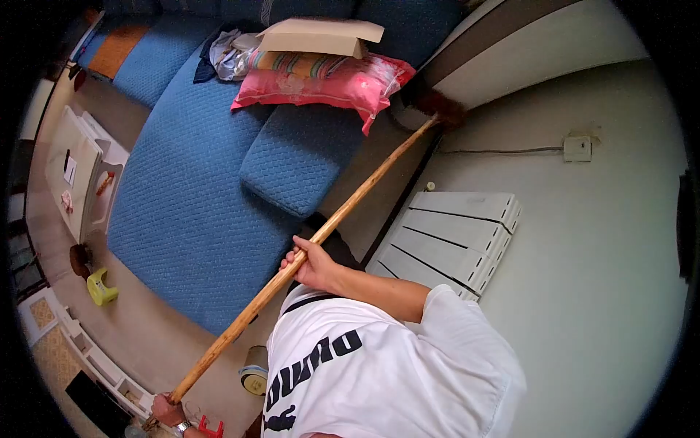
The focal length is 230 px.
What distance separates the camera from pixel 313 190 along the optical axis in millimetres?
834

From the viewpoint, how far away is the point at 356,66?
626mm

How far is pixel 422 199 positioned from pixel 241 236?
784 millimetres

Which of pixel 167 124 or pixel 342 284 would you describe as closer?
pixel 342 284

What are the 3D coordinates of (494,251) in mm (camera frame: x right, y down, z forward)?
(360, 62, 484)

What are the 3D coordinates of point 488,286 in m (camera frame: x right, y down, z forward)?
(0.359, 0.157, 0.497)

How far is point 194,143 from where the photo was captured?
30.48 inches

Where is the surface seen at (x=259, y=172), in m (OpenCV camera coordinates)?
(-0.356, -0.209, 0.796)

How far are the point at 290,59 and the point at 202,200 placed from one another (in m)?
0.684

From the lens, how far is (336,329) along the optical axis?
1.053ft

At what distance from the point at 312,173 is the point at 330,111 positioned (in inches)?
10.83

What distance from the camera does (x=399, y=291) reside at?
40.3 cm

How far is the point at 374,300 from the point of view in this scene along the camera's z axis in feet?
1.368

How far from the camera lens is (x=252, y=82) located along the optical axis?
27.84 inches

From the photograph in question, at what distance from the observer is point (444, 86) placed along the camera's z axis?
79.4cm

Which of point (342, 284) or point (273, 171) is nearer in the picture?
point (342, 284)

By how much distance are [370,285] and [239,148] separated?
0.773m

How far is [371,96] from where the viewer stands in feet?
2.020

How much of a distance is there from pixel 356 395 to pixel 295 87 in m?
0.860

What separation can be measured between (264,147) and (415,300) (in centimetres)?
75.2
